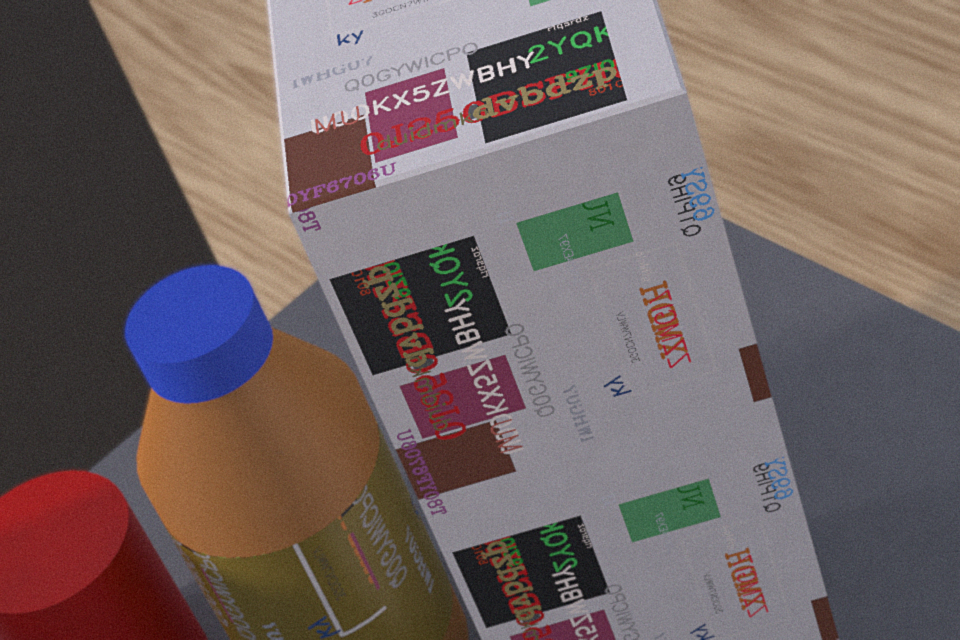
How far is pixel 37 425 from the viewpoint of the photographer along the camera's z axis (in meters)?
1.063

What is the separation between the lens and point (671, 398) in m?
0.441

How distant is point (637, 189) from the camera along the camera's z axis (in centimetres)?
40.5

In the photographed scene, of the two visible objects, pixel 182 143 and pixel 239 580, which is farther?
pixel 182 143

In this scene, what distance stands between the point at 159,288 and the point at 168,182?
556 mm

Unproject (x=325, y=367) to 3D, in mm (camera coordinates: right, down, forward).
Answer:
(-35, 11, 522)

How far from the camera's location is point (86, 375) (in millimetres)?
1071

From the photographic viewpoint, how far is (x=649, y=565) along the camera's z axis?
473 mm

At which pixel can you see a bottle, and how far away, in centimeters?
(277,475), 50.7 centimeters

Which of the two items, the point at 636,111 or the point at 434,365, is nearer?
the point at 636,111

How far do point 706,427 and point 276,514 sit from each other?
0.111 meters

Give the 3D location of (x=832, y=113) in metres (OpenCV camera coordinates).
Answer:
(0.253, -0.148, 1.642)

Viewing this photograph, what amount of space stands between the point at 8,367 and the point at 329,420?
55.5cm

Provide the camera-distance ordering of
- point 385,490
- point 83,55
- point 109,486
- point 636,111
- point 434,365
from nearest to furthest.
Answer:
1. point 636,111
2. point 434,365
3. point 385,490
4. point 109,486
5. point 83,55

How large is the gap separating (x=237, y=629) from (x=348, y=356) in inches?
5.56

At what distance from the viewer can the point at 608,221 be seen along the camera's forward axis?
1.342 ft

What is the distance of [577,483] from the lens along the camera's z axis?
0.454 meters

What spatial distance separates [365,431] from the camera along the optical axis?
523 millimetres
